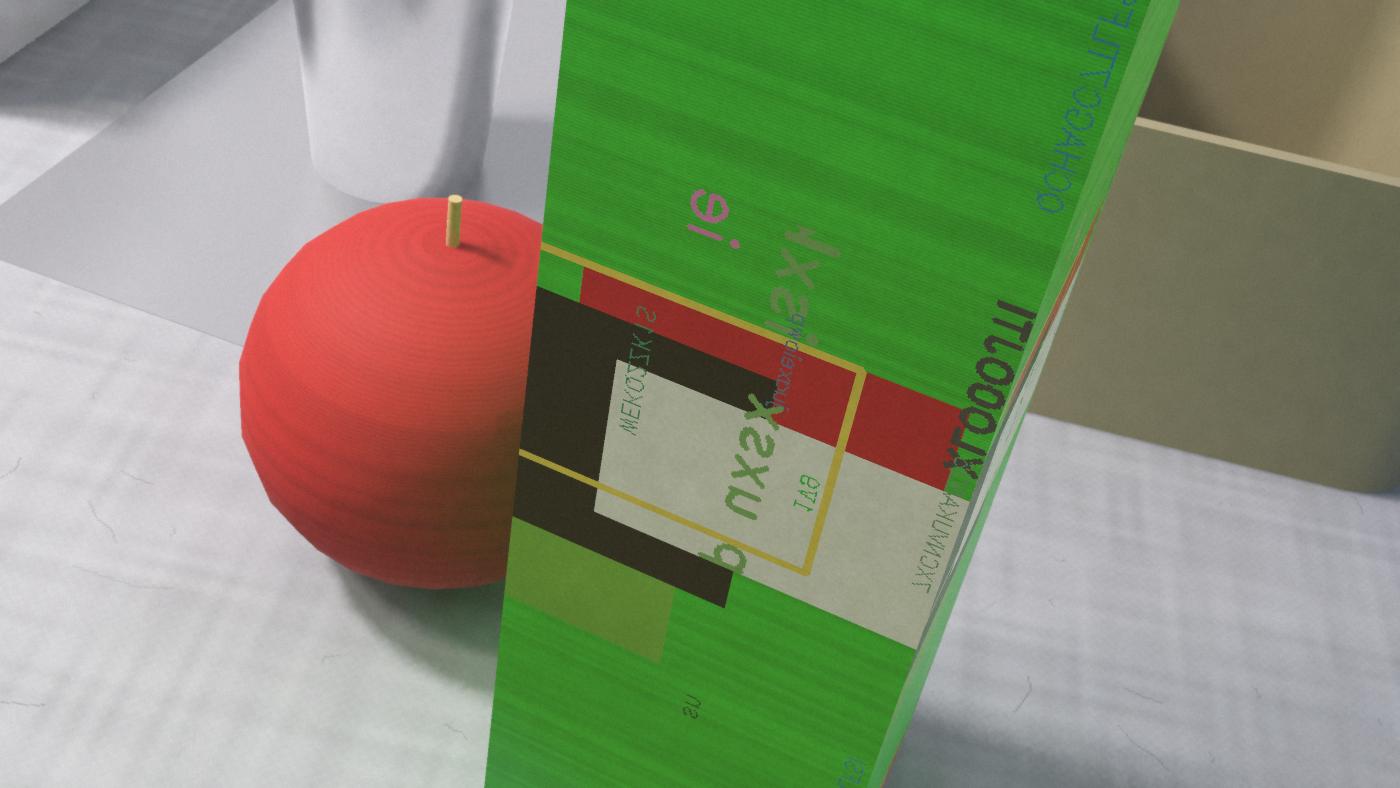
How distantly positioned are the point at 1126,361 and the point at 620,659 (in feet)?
0.649

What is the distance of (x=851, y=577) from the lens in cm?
21.1

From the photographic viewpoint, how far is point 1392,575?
1.252ft

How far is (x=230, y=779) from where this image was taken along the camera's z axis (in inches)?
11.47

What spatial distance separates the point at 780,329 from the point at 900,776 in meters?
0.150

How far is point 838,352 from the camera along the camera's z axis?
0.627ft

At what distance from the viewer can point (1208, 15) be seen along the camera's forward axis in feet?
1.603

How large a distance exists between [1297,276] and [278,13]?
0.318 meters

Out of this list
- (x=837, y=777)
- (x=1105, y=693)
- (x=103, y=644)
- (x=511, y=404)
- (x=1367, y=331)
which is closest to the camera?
(x=837, y=777)

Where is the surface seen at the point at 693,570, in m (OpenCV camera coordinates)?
(-0.001, 0.025, 0.223)

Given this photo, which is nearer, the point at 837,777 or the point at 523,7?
the point at 837,777

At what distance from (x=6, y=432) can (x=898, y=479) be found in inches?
9.14

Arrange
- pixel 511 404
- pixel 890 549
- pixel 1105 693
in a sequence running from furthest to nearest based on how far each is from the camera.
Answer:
1. pixel 1105 693
2. pixel 511 404
3. pixel 890 549

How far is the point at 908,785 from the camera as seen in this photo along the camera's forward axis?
313mm

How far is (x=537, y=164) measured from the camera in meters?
0.461

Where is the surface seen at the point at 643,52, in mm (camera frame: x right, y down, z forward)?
(-6, -38, 179)

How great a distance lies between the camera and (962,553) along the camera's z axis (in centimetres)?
23.8

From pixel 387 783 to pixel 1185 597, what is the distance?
185 mm

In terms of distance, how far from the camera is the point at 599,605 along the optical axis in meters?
0.235

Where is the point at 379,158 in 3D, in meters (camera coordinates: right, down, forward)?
(-0.085, -0.063, 0.424)

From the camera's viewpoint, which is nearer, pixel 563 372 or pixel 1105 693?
pixel 563 372

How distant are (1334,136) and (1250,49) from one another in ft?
0.134

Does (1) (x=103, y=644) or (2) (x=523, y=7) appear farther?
(2) (x=523, y=7)
